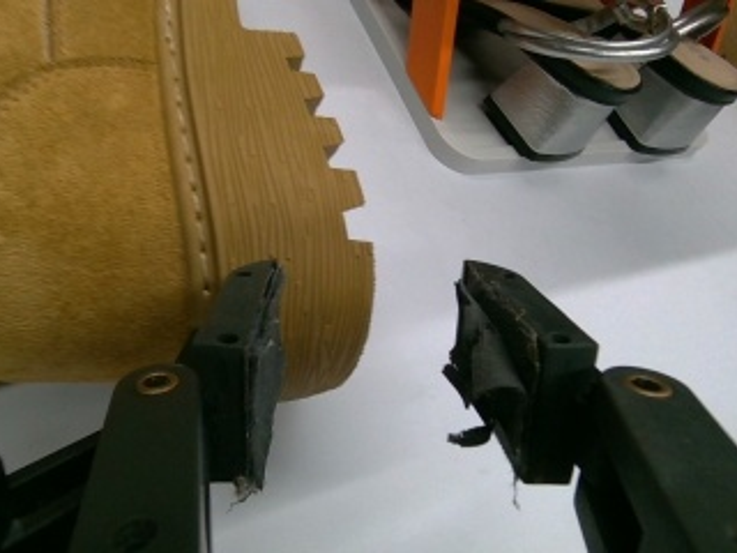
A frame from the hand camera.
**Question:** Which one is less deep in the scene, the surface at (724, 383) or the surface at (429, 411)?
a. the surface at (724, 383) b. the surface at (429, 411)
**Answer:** b. the surface at (429, 411)

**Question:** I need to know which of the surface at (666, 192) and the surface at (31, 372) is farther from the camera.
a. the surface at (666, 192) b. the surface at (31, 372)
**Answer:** a. the surface at (666, 192)

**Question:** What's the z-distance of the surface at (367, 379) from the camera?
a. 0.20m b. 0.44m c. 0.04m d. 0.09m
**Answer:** a. 0.20m

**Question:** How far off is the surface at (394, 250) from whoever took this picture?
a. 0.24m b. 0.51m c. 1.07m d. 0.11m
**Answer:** a. 0.24m

